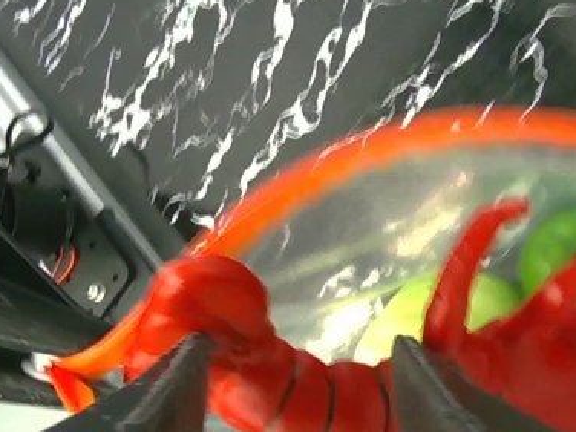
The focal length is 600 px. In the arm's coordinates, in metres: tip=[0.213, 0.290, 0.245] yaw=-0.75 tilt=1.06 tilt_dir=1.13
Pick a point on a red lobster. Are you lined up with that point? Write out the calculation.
Red lobster: at (331, 406)
Where the gripper would land if lowered vertically: (497, 335)
Offset right in the picture ≈ -0.003 m
Offset up in the picture ≈ -0.018 m
Picture right, in the arm's axes = (cos(yaw), sin(yaw)) = (cos(-0.75), sin(-0.75)) = (0.732, -0.682)
Picture up, in the arm's axes = (-sin(yaw), cos(yaw)) = (0.682, 0.732)
Move = offset right · picture right + offset up · picture up = -0.003 · (0.732, -0.682) + (-0.018) · (0.682, 0.732) = (-0.014, -0.011) m
Goal = tip + move = (0.213, 0.290) + (-0.014, -0.011) = (0.199, 0.279) m
Length of the move = √((-0.014)² + (-0.011)²) = 0.018 m
Lined up (within 0.02 m)? 0.018 < 0.02, so yes
